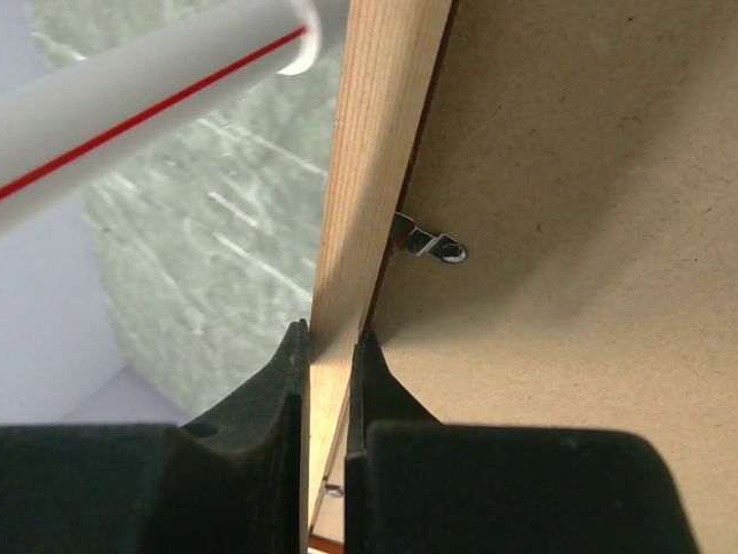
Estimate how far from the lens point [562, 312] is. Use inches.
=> Approximately 4.8in.
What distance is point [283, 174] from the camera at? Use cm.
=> Approximately 29.0cm.
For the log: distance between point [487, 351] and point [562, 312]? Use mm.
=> Approximately 25mm.
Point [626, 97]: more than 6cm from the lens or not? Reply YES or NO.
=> YES.
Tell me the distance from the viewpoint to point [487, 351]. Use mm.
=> Approximately 138mm.
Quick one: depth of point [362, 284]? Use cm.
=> Approximately 11.5cm.
